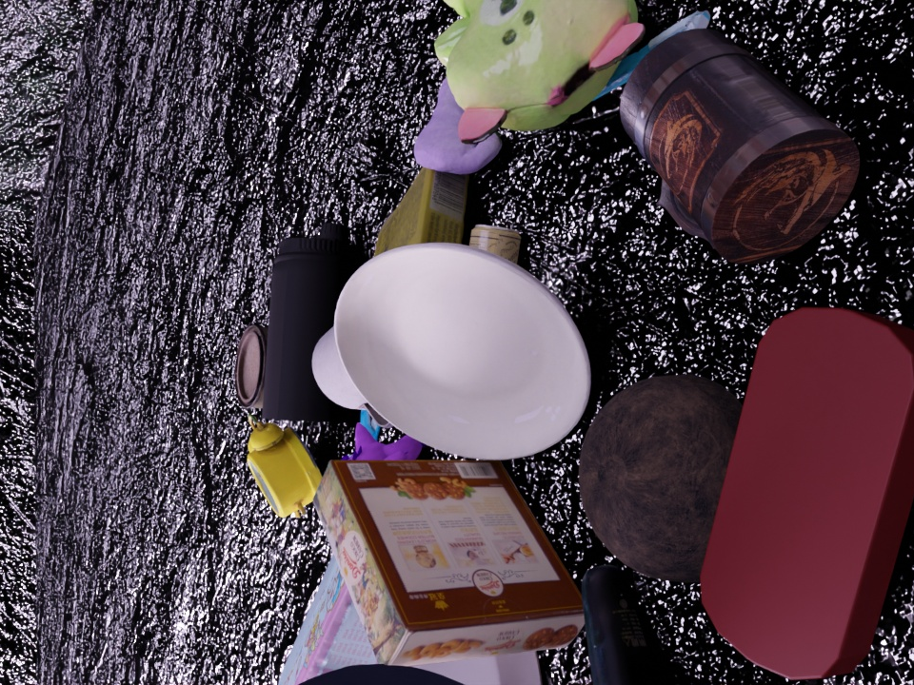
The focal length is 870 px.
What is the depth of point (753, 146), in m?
0.433
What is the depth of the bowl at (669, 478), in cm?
50.1
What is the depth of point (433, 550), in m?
0.566
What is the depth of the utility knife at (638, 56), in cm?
59.3
